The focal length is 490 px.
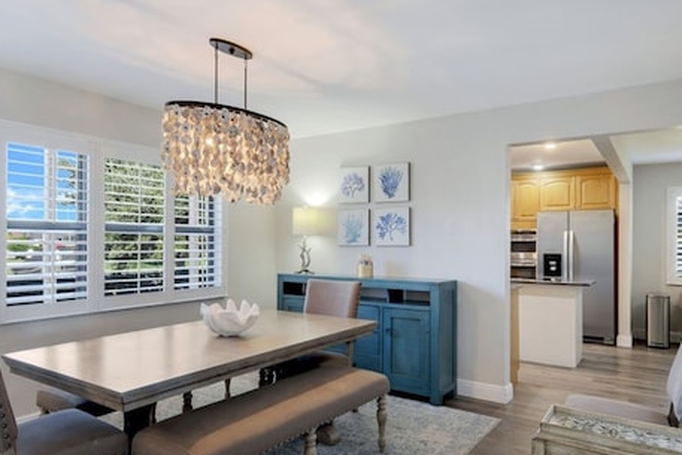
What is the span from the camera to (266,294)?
527 cm

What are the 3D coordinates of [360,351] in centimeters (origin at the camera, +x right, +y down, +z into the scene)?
(16, 110, 433)

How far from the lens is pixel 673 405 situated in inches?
92.9

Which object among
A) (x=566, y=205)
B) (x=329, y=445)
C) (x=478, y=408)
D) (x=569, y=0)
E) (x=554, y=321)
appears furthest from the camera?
(x=566, y=205)

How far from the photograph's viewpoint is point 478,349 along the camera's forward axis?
4.23m

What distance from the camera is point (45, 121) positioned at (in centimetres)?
333

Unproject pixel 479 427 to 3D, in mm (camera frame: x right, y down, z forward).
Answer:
(971, 1416, 3511)

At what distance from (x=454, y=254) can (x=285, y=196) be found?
1963mm

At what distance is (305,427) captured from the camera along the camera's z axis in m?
2.36

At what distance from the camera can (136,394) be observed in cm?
177

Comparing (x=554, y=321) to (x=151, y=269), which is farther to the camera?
(x=554, y=321)

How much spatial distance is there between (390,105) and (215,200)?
1872 millimetres

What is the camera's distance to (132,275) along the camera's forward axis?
152 inches

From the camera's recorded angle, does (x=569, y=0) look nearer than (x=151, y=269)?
Yes

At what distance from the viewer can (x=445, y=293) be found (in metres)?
4.12

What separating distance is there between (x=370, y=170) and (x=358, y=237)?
0.66 m

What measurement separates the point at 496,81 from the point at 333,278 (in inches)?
85.0

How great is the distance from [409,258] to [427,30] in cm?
235

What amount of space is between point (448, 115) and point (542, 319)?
8.50 feet

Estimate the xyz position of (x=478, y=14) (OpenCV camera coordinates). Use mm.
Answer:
(668, -1049, 2522)

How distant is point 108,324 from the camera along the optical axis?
3.67 metres

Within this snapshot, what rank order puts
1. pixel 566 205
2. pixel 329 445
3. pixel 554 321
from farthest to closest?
pixel 566 205
pixel 554 321
pixel 329 445

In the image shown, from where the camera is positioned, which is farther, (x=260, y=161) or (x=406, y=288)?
(x=406, y=288)
